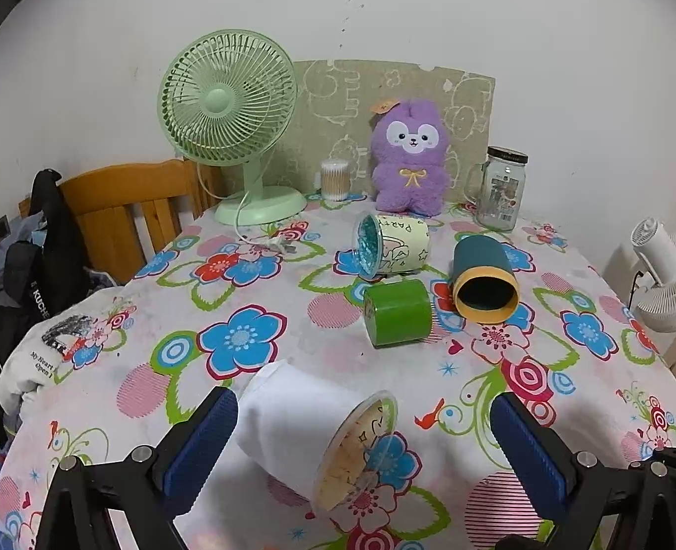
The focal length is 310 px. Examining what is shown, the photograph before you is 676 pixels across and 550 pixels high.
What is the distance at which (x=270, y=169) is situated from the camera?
61.9cm

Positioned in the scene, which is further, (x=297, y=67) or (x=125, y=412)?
(x=297, y=67)

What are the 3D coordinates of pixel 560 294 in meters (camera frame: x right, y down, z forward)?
(0.283, 0.019, 0.316)

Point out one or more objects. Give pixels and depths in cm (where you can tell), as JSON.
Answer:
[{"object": "green plastic cup", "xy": [399, 313], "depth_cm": 23.2}, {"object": "white-sleeved clear plastic cup", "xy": [304, 440]}, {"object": "flower-printed tablecloth", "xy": [582, 393], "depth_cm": 18.8}]

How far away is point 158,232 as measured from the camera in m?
0.68

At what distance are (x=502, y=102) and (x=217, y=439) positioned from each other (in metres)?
0.67

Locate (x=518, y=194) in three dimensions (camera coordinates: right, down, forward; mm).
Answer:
(295, -141, 432)

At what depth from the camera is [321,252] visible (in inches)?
15.97

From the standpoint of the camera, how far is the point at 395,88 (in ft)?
1.65

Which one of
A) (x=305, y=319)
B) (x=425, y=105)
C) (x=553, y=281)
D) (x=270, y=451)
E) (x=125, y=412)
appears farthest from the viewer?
(x=425, y=105)

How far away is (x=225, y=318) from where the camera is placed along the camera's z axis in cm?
29.4

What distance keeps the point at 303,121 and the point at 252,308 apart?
0.43 meters

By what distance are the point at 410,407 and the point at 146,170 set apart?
2.388 feet

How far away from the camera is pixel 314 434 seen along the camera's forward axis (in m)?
0.12

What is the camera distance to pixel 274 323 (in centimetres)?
28.5

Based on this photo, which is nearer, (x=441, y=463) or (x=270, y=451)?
(x=270, y=451)

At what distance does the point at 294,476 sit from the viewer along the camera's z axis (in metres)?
0.12

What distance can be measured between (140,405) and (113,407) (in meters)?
0.03
